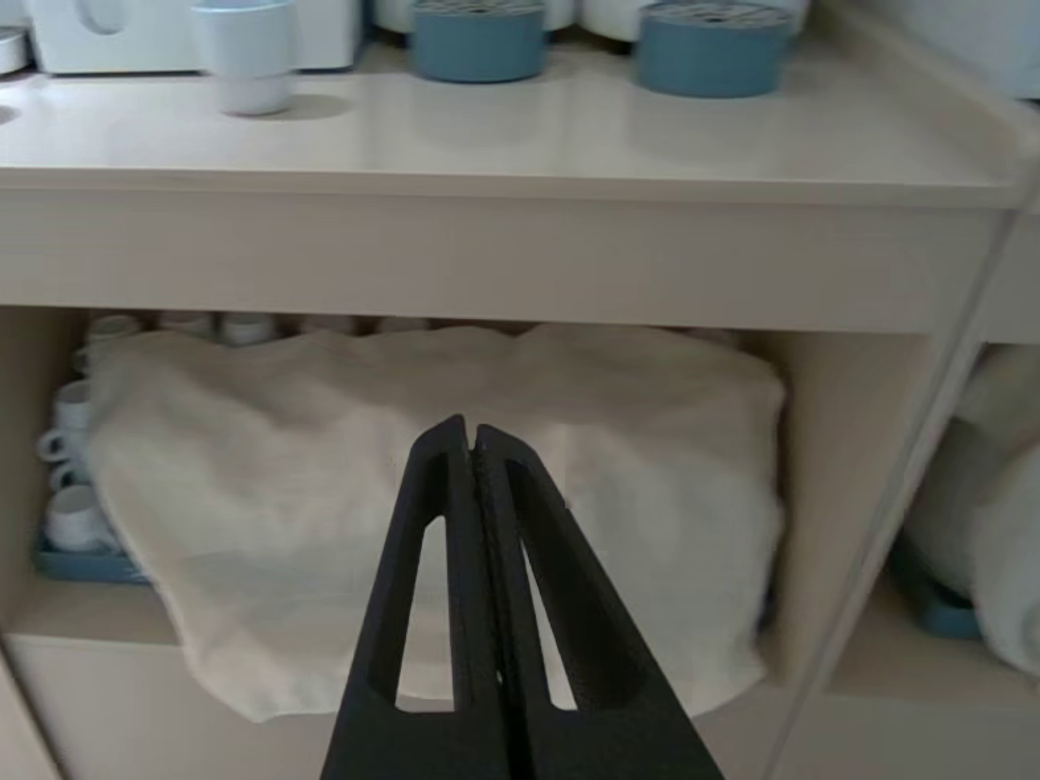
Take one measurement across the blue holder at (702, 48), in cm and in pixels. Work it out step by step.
Actual span: about 11.5 cm
Opposite edges: (637, 46), (786, 52)
Span in pixels = sqrt((786 - 637)^2 + (52 - 46)^2) = 149 px
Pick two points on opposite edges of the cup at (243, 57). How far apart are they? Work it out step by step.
Actual span: about 7.2 cm
Opposite edges: (199, 57), (297, 57)
Span in pixels = 297 - 199 = 98 px
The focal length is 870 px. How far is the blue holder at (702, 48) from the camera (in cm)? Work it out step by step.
Distance from the camera = focal length * actual span / span in pixels = 870 * 11.5 / 149 = 67.1 cm
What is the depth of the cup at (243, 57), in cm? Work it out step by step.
Distance from the camera = focal length * actual span / span in pixels = 870 * 7.2 / 98 = 63.9 cm
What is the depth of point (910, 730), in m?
0.852
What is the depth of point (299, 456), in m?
0.869
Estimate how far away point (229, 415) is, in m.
0.898
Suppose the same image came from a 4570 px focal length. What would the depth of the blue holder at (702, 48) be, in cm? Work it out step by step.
Distance from the camera = focal length * actual span / span in pixels = 4570 * 11.5 / 149 = 352.7 cm
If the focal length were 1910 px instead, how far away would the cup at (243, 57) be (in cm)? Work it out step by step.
Distance from the camera = focal length * actual span / span in pixels = 1910 * 7.2 / 98 = 140.3 cm
